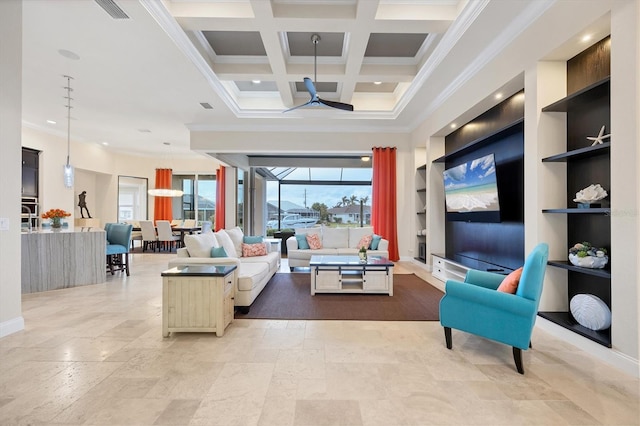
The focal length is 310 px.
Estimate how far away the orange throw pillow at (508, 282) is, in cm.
247.9
